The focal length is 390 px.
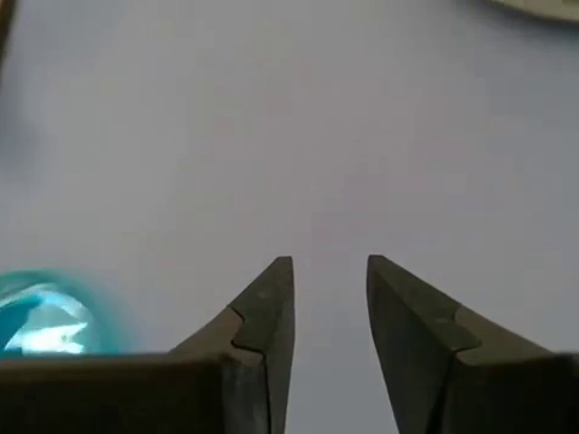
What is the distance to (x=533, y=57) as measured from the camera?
0.790ft

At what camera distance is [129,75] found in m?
0.316

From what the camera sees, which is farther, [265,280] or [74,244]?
[74,244]

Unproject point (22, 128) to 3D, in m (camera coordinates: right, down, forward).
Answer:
(-0.219, -0.073, 0.319)

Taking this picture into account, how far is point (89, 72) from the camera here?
32.7 cm

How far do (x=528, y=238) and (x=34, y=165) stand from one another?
348mm

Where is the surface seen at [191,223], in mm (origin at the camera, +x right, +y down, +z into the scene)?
(-65, 4, 261)

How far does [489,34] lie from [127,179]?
0.265m

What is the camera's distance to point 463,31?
0.843 ft

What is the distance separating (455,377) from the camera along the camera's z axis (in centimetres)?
6.0

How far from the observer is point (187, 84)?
29.9 cm

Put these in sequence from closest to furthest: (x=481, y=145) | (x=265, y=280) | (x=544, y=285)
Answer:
(x=265, y=280) → (x=544, y=285) → (x=481, y=145)

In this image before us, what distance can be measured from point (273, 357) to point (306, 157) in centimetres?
20.2

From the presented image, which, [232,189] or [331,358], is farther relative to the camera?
[232,189]

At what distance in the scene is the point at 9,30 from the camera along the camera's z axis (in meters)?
0.353

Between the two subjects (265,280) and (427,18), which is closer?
(265,280)

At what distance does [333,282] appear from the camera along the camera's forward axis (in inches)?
9.07

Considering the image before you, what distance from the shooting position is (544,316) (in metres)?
0.202

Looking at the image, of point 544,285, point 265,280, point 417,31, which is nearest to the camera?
point 265,280

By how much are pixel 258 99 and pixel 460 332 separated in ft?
0.801

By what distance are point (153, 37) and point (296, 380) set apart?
0.938 ft

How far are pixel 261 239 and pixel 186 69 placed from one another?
0.154 metres

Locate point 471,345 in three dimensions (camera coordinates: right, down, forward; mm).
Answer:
(28, 20, 61)
